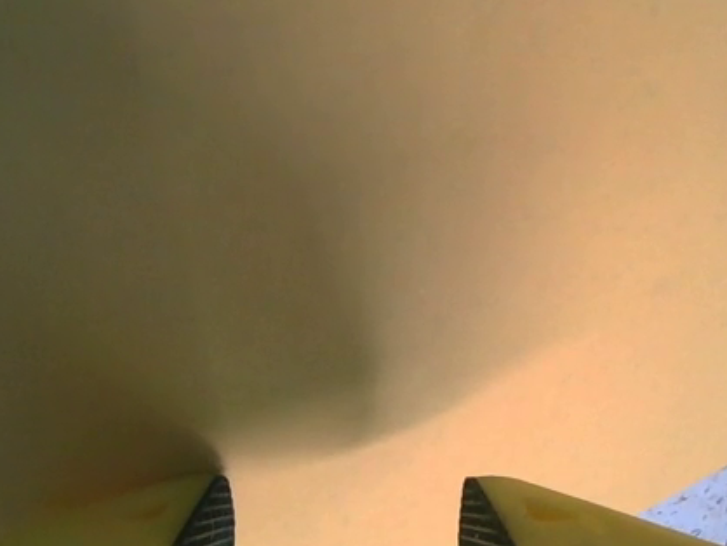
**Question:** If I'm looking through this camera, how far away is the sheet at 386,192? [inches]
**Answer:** Approximately 3.3in.

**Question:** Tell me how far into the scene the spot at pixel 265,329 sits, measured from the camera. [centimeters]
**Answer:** Estimated at 8.5cm.

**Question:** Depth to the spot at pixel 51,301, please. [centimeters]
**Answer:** Roughly 7.0cm.

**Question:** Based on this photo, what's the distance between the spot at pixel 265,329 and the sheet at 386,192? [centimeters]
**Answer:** Close to 2.3cm.

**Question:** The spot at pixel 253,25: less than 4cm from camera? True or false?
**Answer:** false

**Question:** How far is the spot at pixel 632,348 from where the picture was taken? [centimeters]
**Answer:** Roughly 12.3cm.

